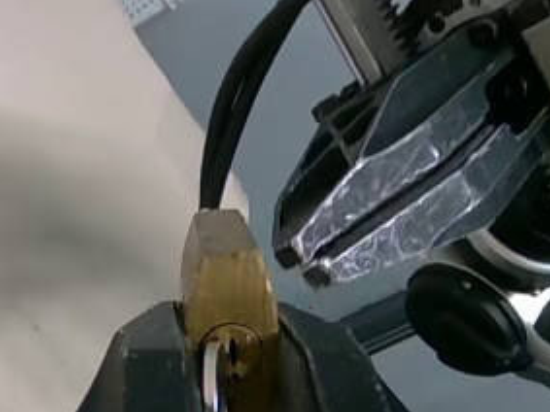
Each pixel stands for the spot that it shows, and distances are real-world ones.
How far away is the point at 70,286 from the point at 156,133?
23.2cm

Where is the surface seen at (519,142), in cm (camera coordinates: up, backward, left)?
(1.1, -15.3, -4.5)

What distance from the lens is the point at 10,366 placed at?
9.01 inches

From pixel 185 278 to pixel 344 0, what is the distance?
0.082 m

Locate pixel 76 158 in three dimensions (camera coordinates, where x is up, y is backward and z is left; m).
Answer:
(0.023, -0.364, 0.095)

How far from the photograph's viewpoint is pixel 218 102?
185 millimetres

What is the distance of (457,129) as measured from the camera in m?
0.140

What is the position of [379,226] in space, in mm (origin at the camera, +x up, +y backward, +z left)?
(-3, -122, -16)

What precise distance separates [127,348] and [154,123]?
1.470ft

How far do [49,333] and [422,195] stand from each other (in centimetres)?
17.2

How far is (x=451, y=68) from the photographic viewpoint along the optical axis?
143mm

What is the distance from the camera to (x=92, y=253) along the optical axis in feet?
1.067

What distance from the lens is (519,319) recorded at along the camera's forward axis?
34.3cm

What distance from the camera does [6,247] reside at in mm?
263

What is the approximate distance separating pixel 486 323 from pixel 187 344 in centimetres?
27.7

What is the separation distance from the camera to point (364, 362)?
0.081 meters

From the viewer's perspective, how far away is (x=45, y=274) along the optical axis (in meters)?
0.279
